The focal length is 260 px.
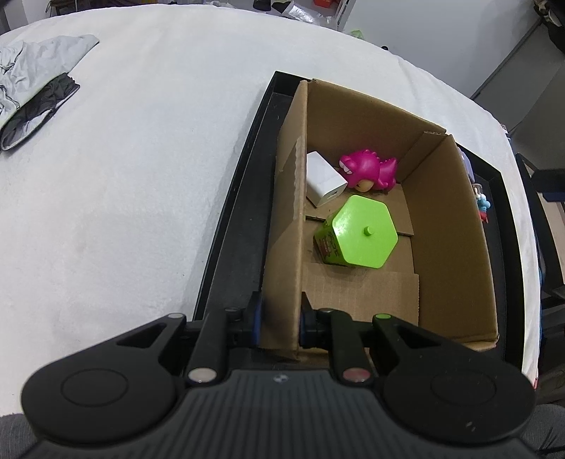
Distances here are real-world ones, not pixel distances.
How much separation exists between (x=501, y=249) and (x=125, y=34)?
77.4 centimetres

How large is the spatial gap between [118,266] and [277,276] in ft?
0.498

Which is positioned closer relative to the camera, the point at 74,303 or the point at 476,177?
the point at 74,303

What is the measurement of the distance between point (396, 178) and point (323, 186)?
4.08 inches

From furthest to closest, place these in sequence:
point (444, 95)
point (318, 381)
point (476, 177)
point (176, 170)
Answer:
point (444, 95) > point (476, 177) > point (176, 170) > point (318, 381)

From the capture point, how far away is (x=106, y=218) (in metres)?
0.213

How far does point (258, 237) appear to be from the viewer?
0.235 meters

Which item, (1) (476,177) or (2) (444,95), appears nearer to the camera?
(1) (476,177)

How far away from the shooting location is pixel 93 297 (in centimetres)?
18.5

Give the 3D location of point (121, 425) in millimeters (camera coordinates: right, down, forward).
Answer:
(-34, 40, 37)

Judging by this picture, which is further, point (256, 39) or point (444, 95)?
point (444, 95)

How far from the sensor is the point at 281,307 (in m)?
0.128

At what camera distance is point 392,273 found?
0.749 ft

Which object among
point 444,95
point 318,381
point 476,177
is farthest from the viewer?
point 444,95

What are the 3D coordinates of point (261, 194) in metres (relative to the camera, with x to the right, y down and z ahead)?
(-0.018, -0.040, 0.252)

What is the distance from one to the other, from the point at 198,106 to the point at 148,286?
0.217 meters

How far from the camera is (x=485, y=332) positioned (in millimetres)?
137

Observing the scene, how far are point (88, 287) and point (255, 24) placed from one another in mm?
512

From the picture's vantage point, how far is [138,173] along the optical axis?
0.775ft

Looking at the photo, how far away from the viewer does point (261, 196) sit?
0.825 feet

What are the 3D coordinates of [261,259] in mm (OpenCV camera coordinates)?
(-17, 20, 228)

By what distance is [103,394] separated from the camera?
4.4 centimetres

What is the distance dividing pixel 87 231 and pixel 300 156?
8.23 inches
